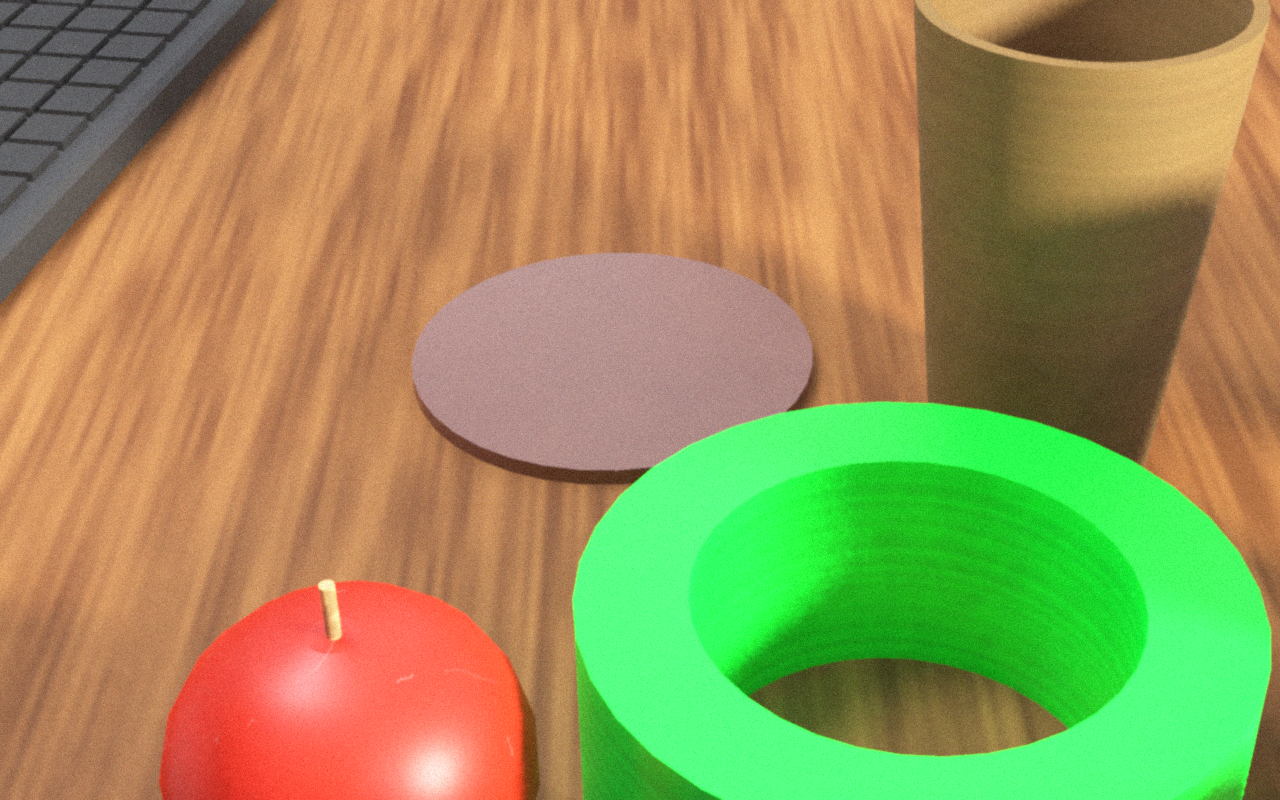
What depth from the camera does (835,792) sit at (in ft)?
0.93

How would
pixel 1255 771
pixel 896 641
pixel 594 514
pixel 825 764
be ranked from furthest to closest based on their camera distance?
pixel 594 514 → pixel 896 641 → pixel 1255 771 → pixel 825 764

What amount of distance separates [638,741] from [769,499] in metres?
0.07

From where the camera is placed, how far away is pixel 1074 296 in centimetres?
37.5

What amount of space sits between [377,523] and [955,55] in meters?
0.16

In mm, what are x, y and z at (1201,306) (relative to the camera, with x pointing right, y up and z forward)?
(142, 24, 485)

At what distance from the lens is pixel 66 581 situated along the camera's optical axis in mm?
403

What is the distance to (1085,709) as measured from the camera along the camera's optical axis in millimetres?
353

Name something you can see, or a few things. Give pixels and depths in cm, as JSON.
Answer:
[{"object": "coaster", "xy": [606, 364], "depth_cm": 46.1}, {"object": "cup", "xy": [1072, 198], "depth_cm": 36.1}]

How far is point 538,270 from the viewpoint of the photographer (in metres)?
0.50

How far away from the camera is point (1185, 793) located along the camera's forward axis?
28.2cm

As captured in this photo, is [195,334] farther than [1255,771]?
Yes

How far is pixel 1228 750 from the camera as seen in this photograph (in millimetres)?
289

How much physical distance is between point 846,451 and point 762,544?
23 mm

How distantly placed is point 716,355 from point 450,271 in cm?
8.5

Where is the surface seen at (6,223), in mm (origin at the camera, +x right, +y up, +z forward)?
(-167, 47, 505)

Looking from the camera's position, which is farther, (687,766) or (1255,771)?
(1255,771)

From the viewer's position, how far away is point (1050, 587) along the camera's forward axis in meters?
0.35
